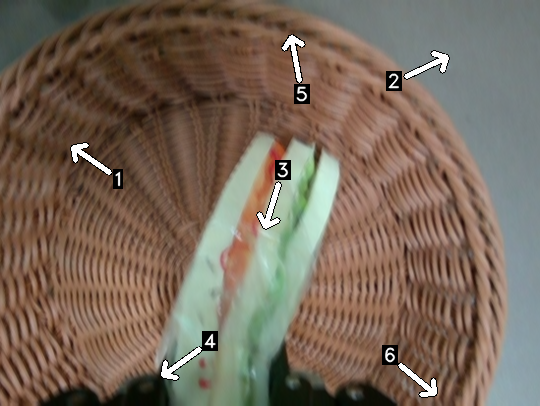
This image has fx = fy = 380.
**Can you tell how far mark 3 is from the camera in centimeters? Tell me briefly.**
17.1 cm or so.

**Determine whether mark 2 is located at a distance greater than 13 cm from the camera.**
Yes.

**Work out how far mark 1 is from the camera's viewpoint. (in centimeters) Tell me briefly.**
Its depth is about 21.9 cm.

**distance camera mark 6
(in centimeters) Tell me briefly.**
Depth: 19.8 cm.

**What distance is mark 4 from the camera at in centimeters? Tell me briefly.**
12.9 cm, roughly.

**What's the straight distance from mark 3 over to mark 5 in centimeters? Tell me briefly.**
Approximately 8.4 cm.

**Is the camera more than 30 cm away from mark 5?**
No.

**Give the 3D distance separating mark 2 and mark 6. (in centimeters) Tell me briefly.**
That's roughly 18.5 cm.

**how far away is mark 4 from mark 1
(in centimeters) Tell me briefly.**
Somewhere around 14.8 cm.

